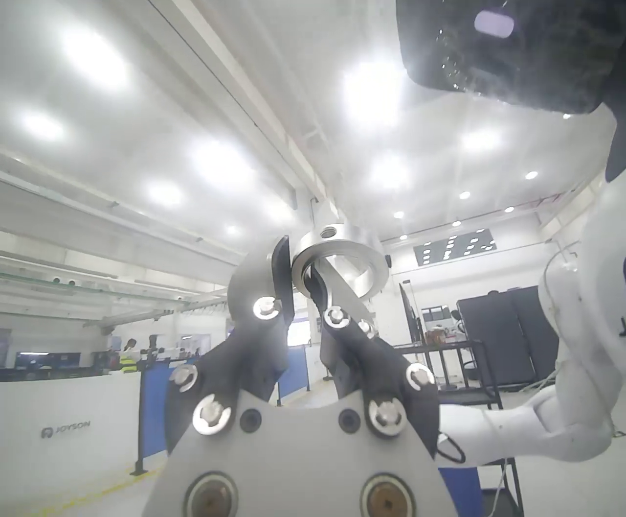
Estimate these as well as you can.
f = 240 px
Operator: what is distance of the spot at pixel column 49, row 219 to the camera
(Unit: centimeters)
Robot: 364.9 centimeters
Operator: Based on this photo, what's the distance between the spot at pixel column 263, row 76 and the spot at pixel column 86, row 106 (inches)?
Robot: 105.7 inches
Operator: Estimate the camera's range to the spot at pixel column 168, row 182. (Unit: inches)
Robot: 170.6 inches
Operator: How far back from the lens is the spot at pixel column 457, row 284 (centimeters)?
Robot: 676.3 centimeters
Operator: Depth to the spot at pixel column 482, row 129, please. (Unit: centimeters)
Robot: 471.4 centimeters
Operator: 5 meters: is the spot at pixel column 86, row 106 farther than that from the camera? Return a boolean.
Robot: false
